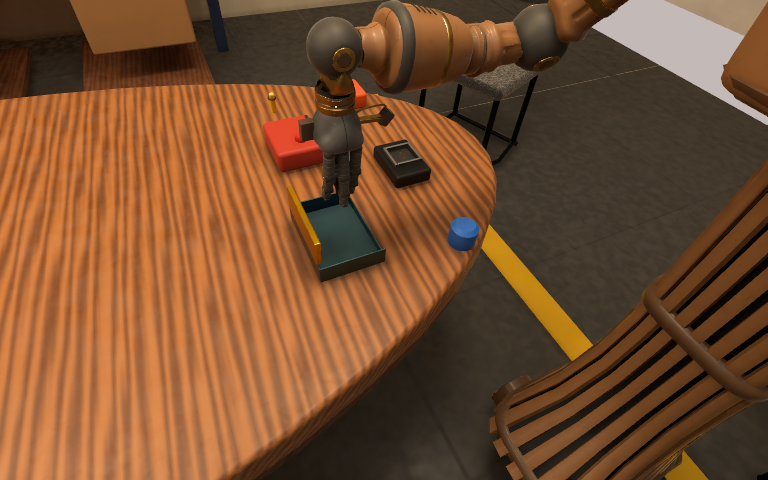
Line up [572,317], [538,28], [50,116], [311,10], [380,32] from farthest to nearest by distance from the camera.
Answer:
[311,10], [572,317], [50,116], [538,28], [380,32]

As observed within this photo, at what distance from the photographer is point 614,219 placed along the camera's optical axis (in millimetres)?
2088

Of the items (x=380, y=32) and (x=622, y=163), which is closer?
(x=380, y=32)

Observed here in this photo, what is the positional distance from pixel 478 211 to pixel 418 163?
0.572ft

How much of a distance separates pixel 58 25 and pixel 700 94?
4.50 metres

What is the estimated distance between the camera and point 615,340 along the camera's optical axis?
3.144 ft

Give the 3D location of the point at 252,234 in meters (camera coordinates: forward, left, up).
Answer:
(0.848, 0.260, 0.011)

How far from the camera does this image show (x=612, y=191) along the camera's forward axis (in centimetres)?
223.0

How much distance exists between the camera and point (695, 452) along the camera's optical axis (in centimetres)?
137.4

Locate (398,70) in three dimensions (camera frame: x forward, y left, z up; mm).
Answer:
(588, -20, 232)

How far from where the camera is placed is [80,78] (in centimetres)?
267.1

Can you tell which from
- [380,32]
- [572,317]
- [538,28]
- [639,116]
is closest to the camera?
[380,32]

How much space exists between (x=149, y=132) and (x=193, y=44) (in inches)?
88.01

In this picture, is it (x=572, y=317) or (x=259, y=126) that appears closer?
(x=259, y=126)

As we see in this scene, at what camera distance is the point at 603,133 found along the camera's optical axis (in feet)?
8.51

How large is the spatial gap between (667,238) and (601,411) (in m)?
1.39

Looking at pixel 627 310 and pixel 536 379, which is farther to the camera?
pixel 627 310

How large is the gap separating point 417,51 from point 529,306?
135.4 cm

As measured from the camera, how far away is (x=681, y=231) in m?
2.06

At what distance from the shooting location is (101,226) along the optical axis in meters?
0.84

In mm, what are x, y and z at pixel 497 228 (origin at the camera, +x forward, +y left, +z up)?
(2000, -529, 54)

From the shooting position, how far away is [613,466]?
97.2 cm

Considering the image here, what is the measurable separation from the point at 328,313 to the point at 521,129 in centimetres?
219.8
